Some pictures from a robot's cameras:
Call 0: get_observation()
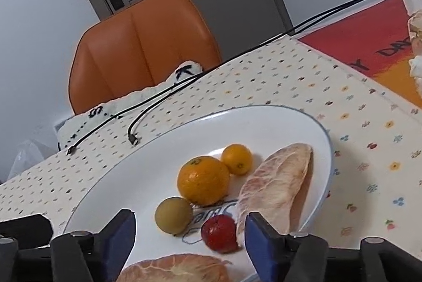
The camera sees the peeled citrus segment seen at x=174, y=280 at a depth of 7 inches.
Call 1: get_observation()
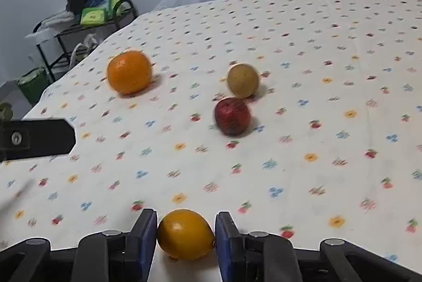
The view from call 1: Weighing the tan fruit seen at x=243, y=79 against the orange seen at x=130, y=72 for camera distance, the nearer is the tan fruit.
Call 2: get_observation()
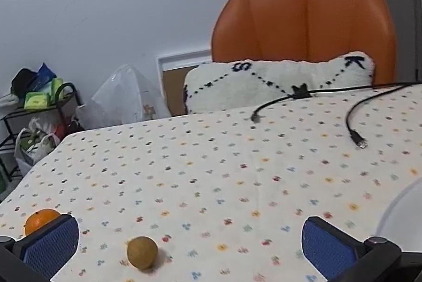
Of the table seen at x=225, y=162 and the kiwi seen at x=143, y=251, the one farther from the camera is the table.
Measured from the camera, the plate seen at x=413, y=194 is 9 inches away.
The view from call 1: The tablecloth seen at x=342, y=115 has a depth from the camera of 9 inches.
